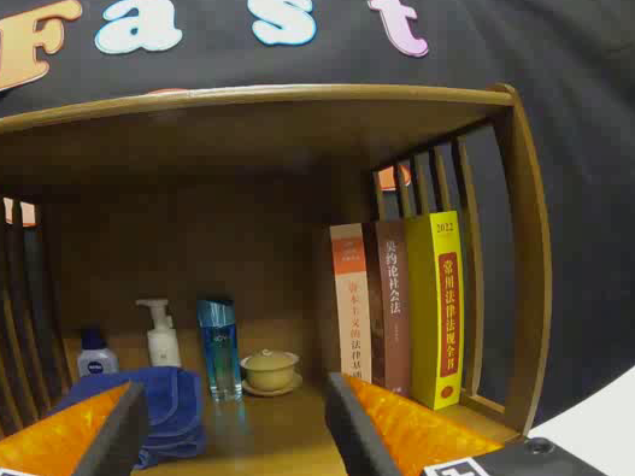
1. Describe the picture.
A gripper with orange pads reaches toward a wooden shelf holding toiletries, a towel, a lidded cup and books, with colourful letters on a dark backdrop above.
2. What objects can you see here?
There are three books, a lidded cup on a saucer, a few bottles, a folded blue towel, a wooden shelf and some colourful letters.
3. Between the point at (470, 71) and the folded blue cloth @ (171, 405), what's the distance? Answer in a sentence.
The Euclidean distance from the point at (470, 71) to the folded blue cloth @ (171, 405) measures 1283 mm.
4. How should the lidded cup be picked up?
Grip it gently and keep it level, since the lid could slide off and the saucer may be loose.
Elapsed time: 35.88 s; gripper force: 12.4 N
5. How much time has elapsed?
The elapsed time is 35.88 s.
